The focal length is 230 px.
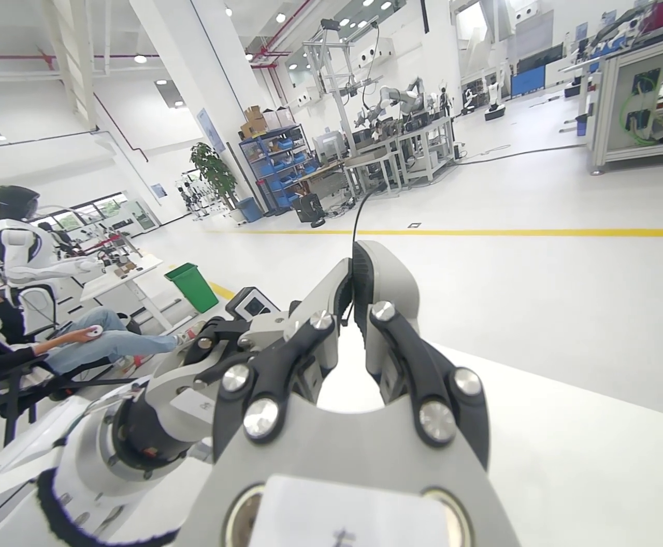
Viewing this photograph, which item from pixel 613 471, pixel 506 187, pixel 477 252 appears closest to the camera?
pixel 613 471

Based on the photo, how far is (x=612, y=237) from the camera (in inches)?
55.80

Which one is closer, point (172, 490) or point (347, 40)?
point (172, 490)

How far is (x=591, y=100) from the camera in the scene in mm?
2281

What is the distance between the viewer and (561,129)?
355.0 centimetres

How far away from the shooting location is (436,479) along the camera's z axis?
4.8 centimetres

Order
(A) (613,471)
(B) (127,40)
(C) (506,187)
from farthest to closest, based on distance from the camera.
(B) (127,40)
(C) (506,187)
(A) (613,471)

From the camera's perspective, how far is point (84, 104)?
17.333 feet

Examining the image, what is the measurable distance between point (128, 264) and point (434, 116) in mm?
4364

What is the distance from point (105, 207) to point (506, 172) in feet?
27.309

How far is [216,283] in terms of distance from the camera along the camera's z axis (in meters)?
2.886

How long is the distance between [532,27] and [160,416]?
7.546m

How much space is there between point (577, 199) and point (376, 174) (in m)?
2.711

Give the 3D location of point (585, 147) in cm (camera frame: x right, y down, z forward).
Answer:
(276.8, -127.4, 273.7)

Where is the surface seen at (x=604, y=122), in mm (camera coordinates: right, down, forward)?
(2179, -1146, 1986)

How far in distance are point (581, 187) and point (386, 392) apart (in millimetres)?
2852

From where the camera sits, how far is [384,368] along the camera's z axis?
0.280 ft

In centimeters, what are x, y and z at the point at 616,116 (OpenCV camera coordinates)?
(224.3, -118.1, 195.1)

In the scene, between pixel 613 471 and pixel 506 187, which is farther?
pixel 506 187

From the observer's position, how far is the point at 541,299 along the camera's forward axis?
1221 millimetres

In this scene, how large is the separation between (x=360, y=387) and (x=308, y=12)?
749.3 centimetres

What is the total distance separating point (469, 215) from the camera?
2.278m

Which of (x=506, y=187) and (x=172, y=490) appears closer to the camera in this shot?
(x=172, y=490)
